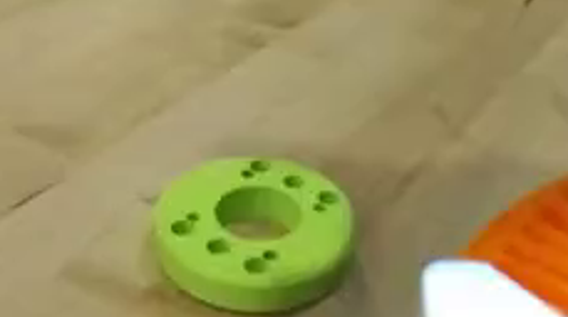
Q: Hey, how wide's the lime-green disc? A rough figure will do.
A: Approx. 85 millimeters.
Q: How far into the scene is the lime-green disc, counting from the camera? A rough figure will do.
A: Approx. 423 millimeters.
